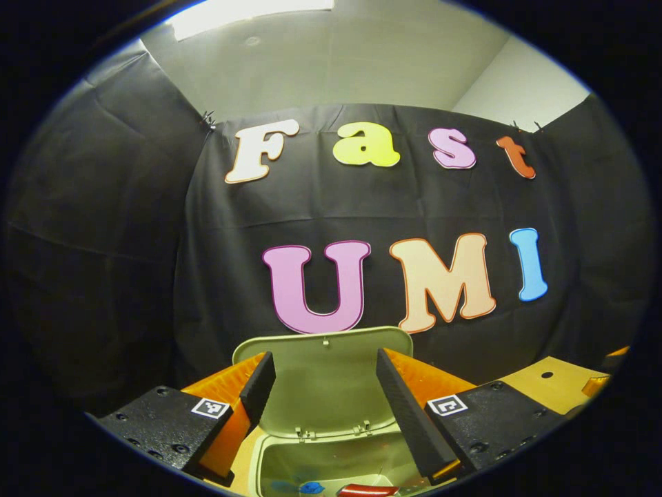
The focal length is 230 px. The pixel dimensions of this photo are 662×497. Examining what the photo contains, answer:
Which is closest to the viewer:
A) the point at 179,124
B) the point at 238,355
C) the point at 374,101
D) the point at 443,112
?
the point at 238,355

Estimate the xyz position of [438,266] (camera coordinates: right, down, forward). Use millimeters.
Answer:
(311, 57, 584)

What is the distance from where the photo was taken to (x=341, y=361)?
182 mm

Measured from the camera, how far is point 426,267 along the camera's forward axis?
586 mm

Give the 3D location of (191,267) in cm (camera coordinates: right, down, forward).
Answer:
(-45.4, 6.8, 61.2)

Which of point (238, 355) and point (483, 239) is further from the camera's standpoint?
point (483, 239)

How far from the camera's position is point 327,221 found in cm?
63.1

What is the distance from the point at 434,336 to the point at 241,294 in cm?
59.4

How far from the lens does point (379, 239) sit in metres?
0.61

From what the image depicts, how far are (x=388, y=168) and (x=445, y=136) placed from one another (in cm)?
33.6

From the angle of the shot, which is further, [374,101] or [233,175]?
[374,101]

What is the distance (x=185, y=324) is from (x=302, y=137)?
0.84m

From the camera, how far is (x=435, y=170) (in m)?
0.65

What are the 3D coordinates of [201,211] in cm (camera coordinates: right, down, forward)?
(-45.1, -14.8, 66.3)

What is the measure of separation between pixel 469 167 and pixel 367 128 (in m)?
0.41

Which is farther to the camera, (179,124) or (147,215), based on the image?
(179,124)

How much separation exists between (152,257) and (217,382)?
0.60 m

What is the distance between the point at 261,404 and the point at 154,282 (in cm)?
60.6

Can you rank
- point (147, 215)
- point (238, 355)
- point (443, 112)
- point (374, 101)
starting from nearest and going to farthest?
point (238, 355) → point (147, 215) → point (443, 112) → point (374, 101)

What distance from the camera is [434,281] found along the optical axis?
57.6 centimetres

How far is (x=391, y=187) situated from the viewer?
64.7cm

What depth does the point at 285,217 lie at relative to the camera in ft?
2.10

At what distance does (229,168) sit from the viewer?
69.1 cm
